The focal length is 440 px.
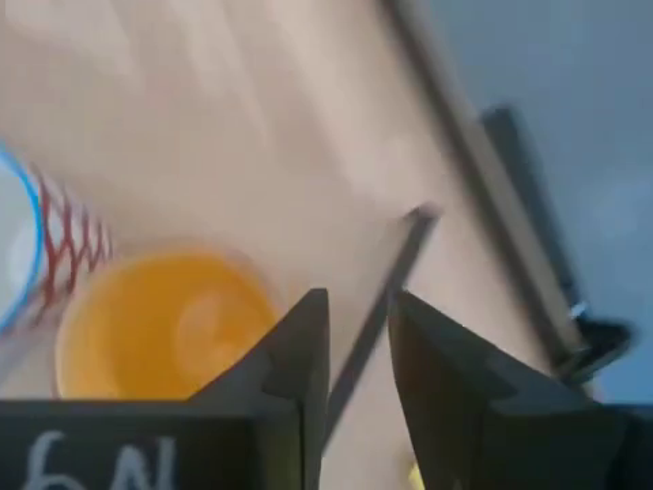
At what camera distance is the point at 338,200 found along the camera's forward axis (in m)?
0.402

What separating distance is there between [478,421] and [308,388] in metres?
0.027

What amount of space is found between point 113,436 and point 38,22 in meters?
0.457

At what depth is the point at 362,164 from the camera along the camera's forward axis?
410 mm

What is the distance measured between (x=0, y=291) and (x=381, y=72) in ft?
1.204

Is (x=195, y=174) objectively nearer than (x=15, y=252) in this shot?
No

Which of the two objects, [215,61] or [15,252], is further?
[215,61]

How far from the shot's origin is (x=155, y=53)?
39.6 cm

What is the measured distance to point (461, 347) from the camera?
0.073 meters

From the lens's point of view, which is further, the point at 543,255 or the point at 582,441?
the point at 543,255

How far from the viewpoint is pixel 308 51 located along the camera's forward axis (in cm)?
41.3

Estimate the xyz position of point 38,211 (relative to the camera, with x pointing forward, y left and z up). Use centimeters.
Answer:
(14.7, 10.0, 1.2)

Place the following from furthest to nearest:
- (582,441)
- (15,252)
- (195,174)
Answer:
(195,174) → (15,252) → (582,441)

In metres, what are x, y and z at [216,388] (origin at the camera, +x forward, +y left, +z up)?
(0.061, 0.016, -0.020)

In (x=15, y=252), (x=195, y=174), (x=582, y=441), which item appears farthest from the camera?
(x=195, y=174)

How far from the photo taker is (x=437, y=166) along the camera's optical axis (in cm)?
41.7

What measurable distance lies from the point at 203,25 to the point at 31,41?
14.7 cm

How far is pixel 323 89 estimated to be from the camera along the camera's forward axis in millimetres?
411

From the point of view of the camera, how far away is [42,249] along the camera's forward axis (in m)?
0.148

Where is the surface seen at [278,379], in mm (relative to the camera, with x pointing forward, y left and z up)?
(63, 7, -19)

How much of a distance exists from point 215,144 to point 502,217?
10.67 inches

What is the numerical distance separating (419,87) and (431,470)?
0.399m

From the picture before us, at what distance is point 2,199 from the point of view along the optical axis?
14.8 cm
